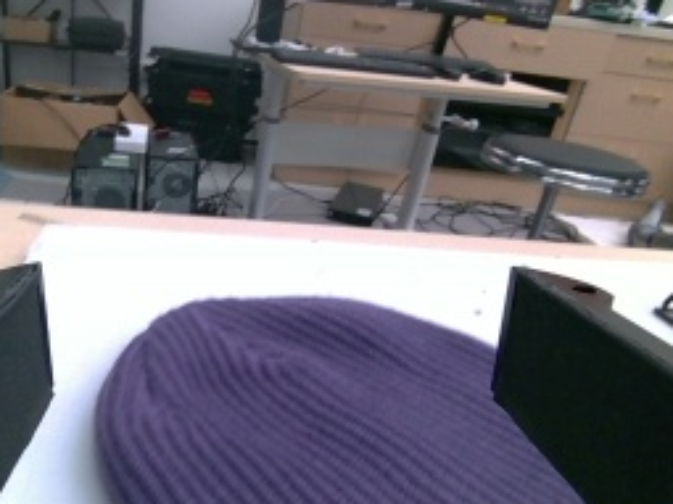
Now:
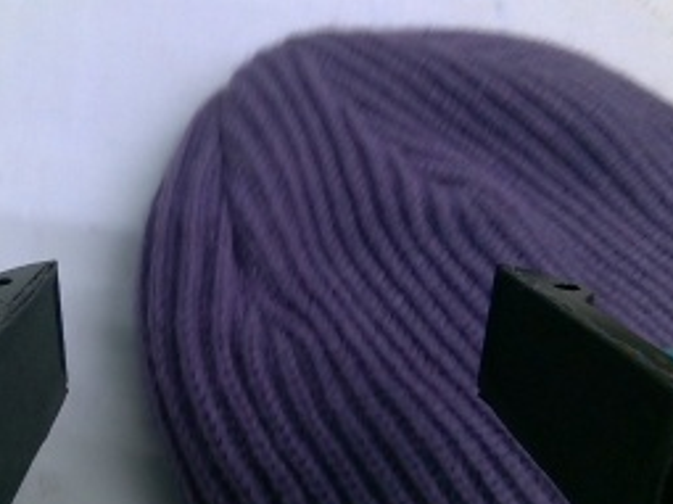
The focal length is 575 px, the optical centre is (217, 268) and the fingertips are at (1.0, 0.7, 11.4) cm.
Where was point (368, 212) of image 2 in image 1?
[226, 370]
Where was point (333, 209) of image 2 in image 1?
[206, 369]
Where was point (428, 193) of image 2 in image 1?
[261, 361]
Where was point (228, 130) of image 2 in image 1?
[147, 339]
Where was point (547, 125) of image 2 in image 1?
[333, 328]
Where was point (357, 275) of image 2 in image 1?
[220, 399]
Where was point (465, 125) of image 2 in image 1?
[287, 333]
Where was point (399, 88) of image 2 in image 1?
[246, 319]
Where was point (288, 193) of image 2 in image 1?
[179, 362]
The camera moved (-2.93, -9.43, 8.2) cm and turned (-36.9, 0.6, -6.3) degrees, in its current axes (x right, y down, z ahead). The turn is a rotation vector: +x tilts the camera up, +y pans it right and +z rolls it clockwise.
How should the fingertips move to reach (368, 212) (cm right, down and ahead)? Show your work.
Match in image 1: (226, 370)
Lens distortion: small
Without the rotation = (226, 370) rotated by (36.9, -0.6, 6.3) degrees = (230, -22)
Parallax in y = -22 − 212 = -234 px
Pixels from centre = -22 − 268 = -290 px
Depth = (focal length × move down − pixels from centre × move ahead) ÷ parallax = (575 × (-9.43) − (-290) × 8.2) ÷ (-234) = (-5422.25 − (-2378)) ÷ (-234) = -3044.25 ÷ (-234) = 13.0 cm
Right of the camera = (x − centre x) × depth ÷ focal length = (368 − 217) × 13.0 ÷ 575 = 3.4 cm
Down from the camera = (y − centre y) × depth ÷ focal length = (212 − 268) × 13.0 ÷ 575 = -1.3 cm
From the fingertips = (right, down, depth) − fingertips = (3.4, -1.3, 13.0) − (1.0, 0.7, 11.4) = (2.4, -2.0, 1.6) cm
Between the fingers? no
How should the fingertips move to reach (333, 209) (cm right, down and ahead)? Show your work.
Match in image 1: (206, 369)
Lens distortion: small
Without the rotation = (206, 369) rotated by (36.9, -0.6, 6.3) degrees = (209, -26)
Parallax in y = -26 − 209 = -235 px
Pixels from centre = -26 − 268 = -294 px
Depth = (focal length × move down − pixels from centre × move ahead) ÷ parallax = (575 × (-9.43) − (-294) × 8.2) ÷ (-235) = (-5422.25 − (-2410.8)) ÷ (-235) = -3011.45 ÷ (-235) = 12.8 cm
Right of the camera = (x − centre x) × depth ÷ focal length = (333 − 217) × 12.8 ÷ 575 = 2.6 cm
Down from the camera = (y − centre y) × depth ÷ focal length = (209 − 268) × 12.8 ÷ 575 = -1.3 cm
From the fingertips = (right, down, depth) − fingertips = (2.6, -1.3, 12.8) − (1.0, 0.7, 11.4) = (1.6, -2.0, 1.4) cm
Between the fingers? no
